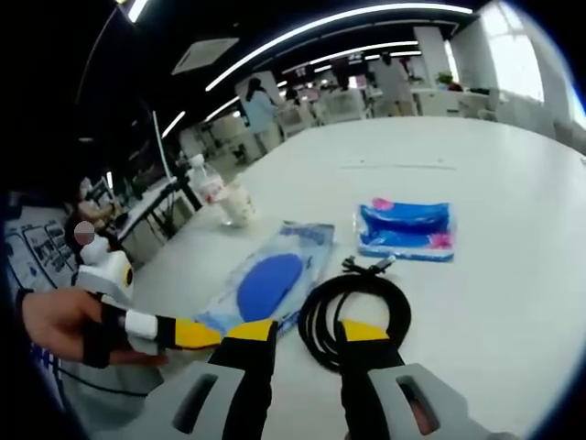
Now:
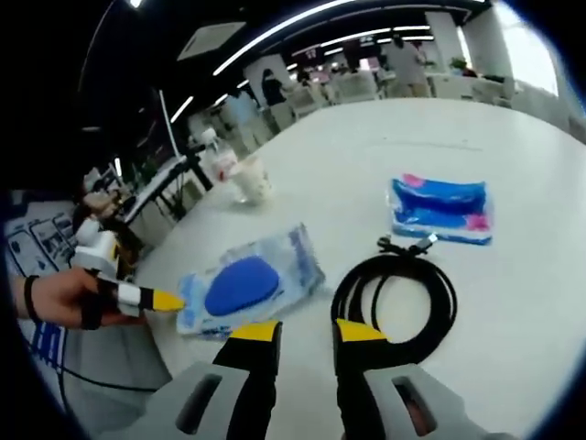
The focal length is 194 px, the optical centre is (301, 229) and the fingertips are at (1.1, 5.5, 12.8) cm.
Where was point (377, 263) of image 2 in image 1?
[340, 282]
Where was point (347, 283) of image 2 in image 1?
[313, 300]
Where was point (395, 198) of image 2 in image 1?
[361, 222]
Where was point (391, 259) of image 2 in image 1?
[353, 278]
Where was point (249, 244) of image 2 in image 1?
[234, 264]
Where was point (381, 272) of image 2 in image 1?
[344, 289]
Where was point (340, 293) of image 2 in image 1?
[306, 310]
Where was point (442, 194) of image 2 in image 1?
[407, 217]
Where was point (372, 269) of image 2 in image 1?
[335, 287]
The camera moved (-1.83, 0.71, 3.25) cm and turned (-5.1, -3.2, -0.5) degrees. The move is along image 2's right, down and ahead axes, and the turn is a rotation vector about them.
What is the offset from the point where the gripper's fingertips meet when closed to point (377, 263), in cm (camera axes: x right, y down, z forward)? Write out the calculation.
Match in image 1: (340, 282)
Lens distortion: too large to triangulate
Depth ~ 17.8 cm
Right of the camera ~ 7.4 cm
Down from the camera ~ 3.3 cm
From the fingertips = (right, down, depth) - fingertips = (7.4, 3.3, 17.8) - (1.1, 5.5, 12.8) = (6.3, -2.2, 5.0) cm
Would the fingertips close on that exact spot? no
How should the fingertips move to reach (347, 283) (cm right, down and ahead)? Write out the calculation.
Match in image 1: (313, 300)
Lens distortion: small
Without the rotation = (313, 300) rotated by (5.1, 3.2, 0.5) degrees = (323, 281)
Parallax in x = 323 - 347 = -24 px
Pixels from centre = 323 - 301 = 22 px
Depth = (focal length * move right - pixels from centre * move ahead) / parallax = (194 * (-1.83) - 22 * 3.25) / (-24) = (-355.02 - 71.5) / (-24) = -426.52 / (-24) = 17.8 cm
Right of the camera ~ 4.4 cm
Down from the camera ~ 5.2 cm
From the fingertips = (right, down, depth) - fingertips = (4.4, 5.2, 17.8) - (1.1, 5.5, 12.8) = (3.3, -0.3, 5.0) cm
Would the fingertips close on that exact spot? no
